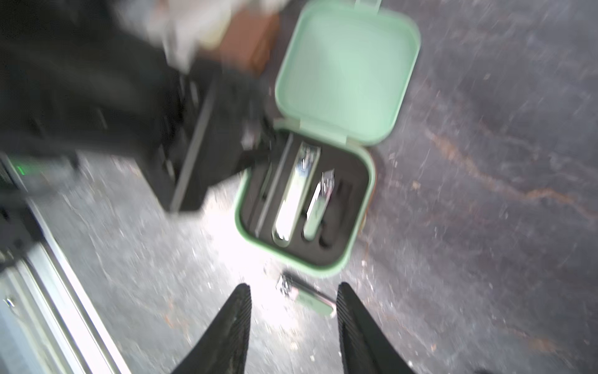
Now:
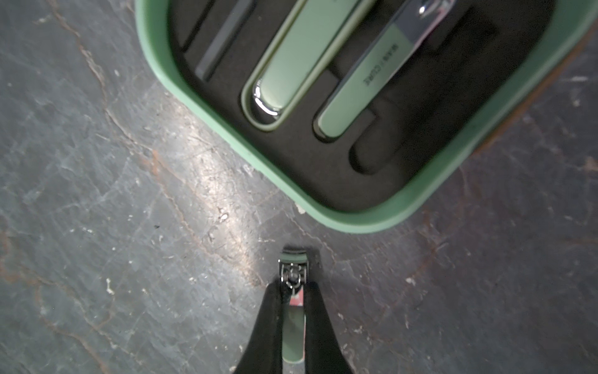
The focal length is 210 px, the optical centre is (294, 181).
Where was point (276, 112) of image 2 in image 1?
[286, 238]
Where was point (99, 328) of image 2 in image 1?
hidden
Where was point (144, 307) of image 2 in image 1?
hidden
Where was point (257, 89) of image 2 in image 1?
[276, 229]
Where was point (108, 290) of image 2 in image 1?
hidden
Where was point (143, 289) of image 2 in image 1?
hidden
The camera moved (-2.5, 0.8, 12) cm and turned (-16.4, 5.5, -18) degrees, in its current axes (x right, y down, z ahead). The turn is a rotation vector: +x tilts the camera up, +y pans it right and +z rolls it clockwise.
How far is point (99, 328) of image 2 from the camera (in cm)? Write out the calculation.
Match in image 1: hidden, so can't triangulate
Estimated depth ≈ 10.9 cm
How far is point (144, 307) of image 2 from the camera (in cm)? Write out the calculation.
Match in image 1: hidden, so can't triangulate
Estimated depth ≈ 10.5 cm
